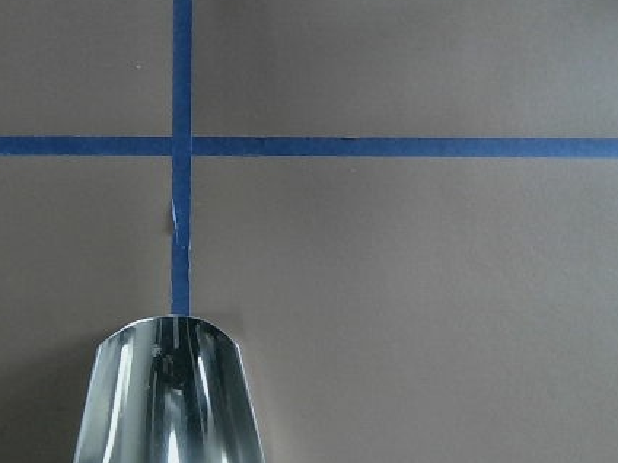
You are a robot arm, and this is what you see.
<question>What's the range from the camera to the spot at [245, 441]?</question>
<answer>It's 0.330 m away.</answer>
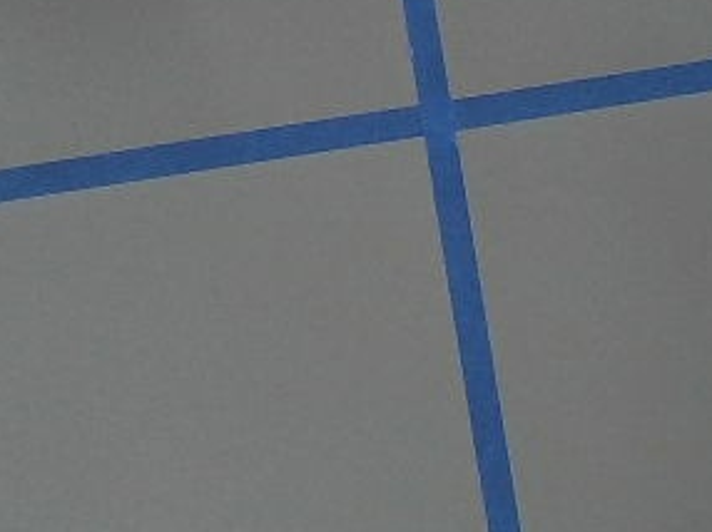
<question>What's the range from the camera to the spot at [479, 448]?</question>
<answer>It's 0.359 m away.</answer>
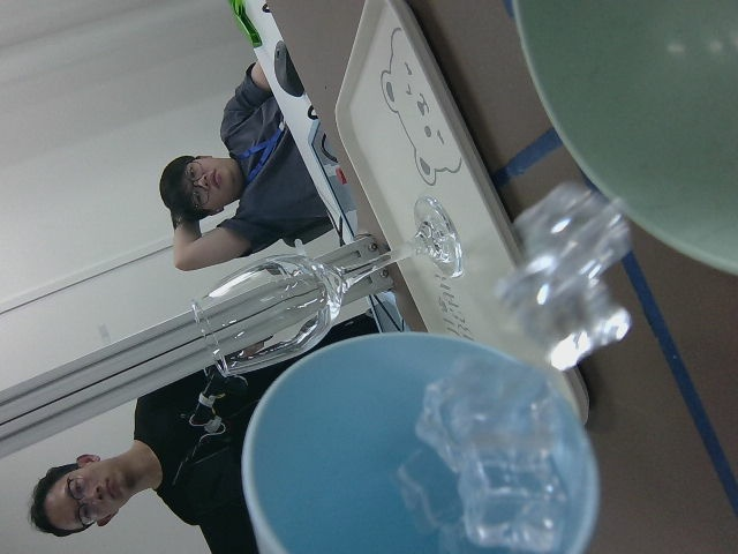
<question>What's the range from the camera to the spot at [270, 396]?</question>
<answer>It's 0.164 m away.</answer>
